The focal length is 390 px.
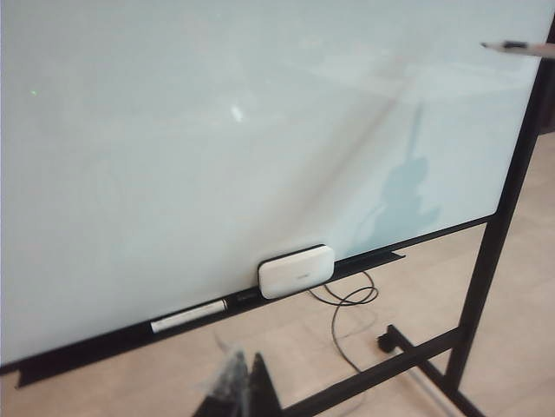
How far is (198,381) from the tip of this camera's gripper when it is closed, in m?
1.310

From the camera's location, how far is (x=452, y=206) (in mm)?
760

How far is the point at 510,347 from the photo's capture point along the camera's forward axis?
137.1 cm

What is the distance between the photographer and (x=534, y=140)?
2.490ft

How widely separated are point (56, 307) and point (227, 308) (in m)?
0.223

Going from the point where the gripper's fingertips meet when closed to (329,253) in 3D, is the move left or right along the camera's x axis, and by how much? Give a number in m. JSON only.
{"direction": "right", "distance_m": 0.080}

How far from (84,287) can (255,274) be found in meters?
0.235

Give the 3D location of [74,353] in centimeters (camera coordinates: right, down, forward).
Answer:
(-27.5, 18.7, 51.6)

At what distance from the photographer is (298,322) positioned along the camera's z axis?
4.882 feet

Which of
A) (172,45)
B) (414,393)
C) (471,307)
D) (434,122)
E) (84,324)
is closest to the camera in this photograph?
(172,45)

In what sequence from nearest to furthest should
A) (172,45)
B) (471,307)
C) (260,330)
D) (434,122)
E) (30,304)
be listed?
(172,45) → (30,304) → (434,122) → (471,307) → (260,330)

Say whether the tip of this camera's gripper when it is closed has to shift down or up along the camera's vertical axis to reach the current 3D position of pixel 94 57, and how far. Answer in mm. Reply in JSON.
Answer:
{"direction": "up", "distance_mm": 188}

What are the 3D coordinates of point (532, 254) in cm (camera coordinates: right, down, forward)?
(115.9, 21.3, 185.7)

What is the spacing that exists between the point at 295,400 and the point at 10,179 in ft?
3.465

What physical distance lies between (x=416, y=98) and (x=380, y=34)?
0.125m

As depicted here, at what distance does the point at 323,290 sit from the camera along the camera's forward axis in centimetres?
164.4

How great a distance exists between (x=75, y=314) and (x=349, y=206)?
0.417 meters

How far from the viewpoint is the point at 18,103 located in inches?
14.93

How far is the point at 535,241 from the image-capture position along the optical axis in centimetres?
195.6

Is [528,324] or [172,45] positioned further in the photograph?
[528,324]

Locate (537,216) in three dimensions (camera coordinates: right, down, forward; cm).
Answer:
(138.0, 3.9, 216.6)

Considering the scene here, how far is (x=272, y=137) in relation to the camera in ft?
1.705

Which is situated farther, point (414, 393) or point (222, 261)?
point (414, 393)

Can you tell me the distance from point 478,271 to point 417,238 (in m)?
0.283

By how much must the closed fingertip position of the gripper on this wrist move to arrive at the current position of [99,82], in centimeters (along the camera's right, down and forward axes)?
(-18.0, -16.7, 30.8)

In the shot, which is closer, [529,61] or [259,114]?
[259,114]

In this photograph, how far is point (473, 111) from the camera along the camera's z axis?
67.2 cm
